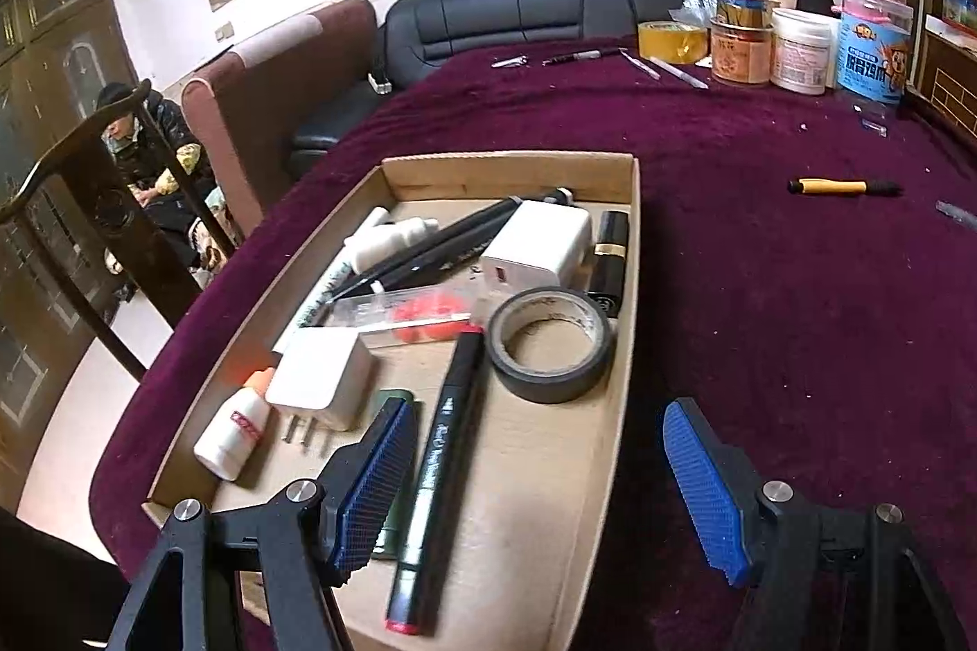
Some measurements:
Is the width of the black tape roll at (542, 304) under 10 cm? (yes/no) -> yes
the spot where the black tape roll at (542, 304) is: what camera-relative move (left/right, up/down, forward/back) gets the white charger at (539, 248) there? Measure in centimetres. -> right: 0.2 cm / down: 2.9 cm / back: 0.9 cm
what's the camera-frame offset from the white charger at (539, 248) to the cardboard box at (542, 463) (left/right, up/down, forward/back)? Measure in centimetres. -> right: 0.1 cm / down: 9.4 cm / back: 5.5 cm
